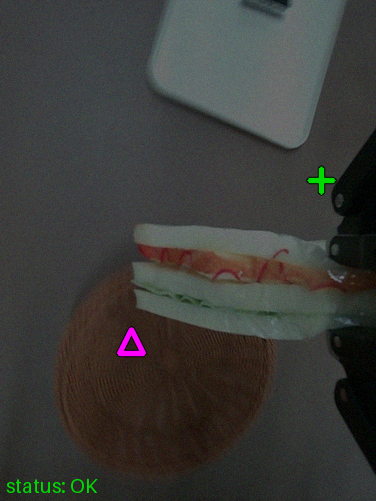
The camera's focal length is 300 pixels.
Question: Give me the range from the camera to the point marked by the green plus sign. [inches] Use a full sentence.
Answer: The distance from the camera to the point marked by the green plus sign comes out to 20.1 inches.

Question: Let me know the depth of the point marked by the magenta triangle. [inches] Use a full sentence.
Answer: From where the picture was taken, the point marked by the magenta triangle is about 16.3 inches away.

